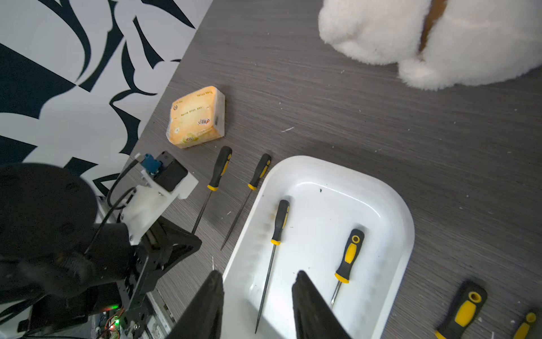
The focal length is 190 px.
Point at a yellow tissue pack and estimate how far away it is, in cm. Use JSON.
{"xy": [196, 113], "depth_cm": 39.9}
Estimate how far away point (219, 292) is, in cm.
8.5
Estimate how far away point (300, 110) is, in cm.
33.3
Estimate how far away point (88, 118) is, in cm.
50.4
